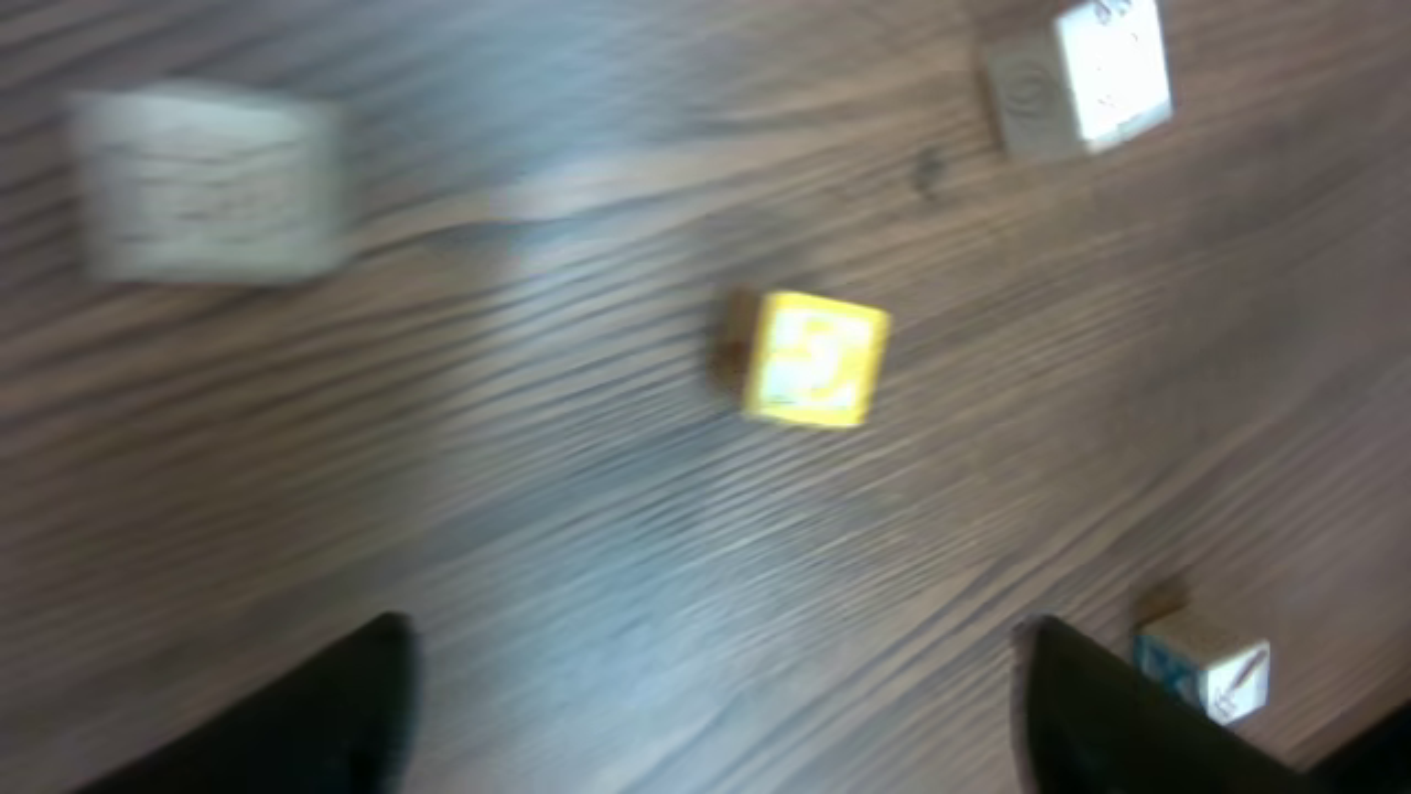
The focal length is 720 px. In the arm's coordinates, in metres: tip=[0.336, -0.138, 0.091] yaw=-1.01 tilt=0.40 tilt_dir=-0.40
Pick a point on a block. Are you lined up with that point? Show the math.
Block: pixel (1081, 84)
Spot straight below the gripper: (578, 443)
Gap right in the picture ≈ 0.123 m
Gap up in the picture ≈ 0.092 m
Picture right, in the arm's axes = (cos(yaw), sin(yaw)) = (cos(-1.01), sin(-1.01)) = (0.532, -0.847)
Picture up, in the arm's axes = (-sin(yaw), cos(yaw)) = (0.847, 0.532)
Move = gap right × picture right + gap up × picture up = 0.123 × (0.532, -0.847) + 0.092 × (0.847, 0.532) = (0.143, -0.055) m
Goal = tip + move = (0.336, -0.138) + (0.143, -0.055) = (0.479, -0.193) m
Distance to move = √(0.143² + (-0.055)²) = 0.153 m
Lined up (within 0.02 m)? 0.153 ≥ 0.02, so no
